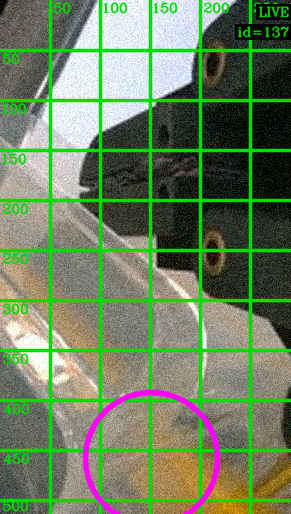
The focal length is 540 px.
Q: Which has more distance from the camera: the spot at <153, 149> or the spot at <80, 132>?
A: spot at <80, 132>
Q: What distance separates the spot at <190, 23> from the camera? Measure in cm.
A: 38.7
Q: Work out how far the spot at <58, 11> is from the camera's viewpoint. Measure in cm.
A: 124.2
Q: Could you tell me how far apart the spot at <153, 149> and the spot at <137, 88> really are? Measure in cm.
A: 34.3
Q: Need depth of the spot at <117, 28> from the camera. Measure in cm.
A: 42.2
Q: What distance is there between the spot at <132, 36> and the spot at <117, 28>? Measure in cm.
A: 1.8
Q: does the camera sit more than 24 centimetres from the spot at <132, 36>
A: Yes.
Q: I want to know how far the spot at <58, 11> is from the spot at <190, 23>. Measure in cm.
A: 97.8
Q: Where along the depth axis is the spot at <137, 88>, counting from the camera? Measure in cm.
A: 41.0
